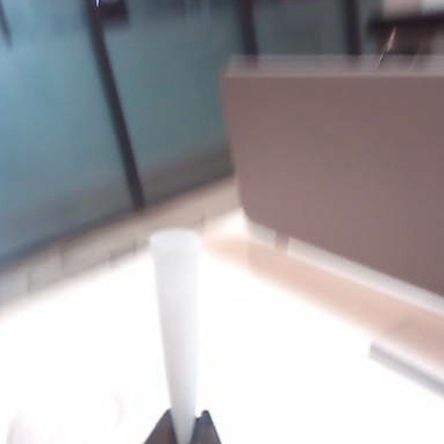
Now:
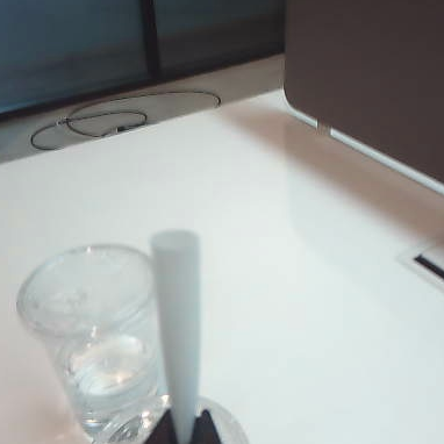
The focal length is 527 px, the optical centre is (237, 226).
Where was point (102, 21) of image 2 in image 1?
[87, 162]
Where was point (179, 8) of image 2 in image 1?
[156, 141]
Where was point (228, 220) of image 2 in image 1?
[204, 336]
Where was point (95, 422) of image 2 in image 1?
out of view
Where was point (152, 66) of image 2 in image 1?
[137, 198]
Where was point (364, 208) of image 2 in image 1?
[324, 308]
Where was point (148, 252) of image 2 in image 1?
[132, 377]
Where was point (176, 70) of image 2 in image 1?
[160, 195]
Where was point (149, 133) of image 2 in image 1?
[130, 264]
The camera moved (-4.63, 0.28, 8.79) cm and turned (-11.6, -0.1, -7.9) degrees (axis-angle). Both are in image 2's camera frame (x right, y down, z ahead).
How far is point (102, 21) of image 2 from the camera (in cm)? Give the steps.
In image 1: (87, 162)
Lens distortion: small
Corrected for the turn = (87, 162) rotated by (11.6, 0.1, 7.9) degrees = (99, 28)
Parallax in y = 28 − 21 = 7 px, too small to triangulate
Depth ≈ 285.8 cm
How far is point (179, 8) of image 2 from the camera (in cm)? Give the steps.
In image 1: (156, 141)
Lens distortion: small
Corrected for the turn = (156, 141) rotated by (11.6, 0.1, 7.9) degrees = (173, 15)
Parallax in y = 15 − 8 = 7 px, too small to triangulate
Depth ≈ 308.3 cm
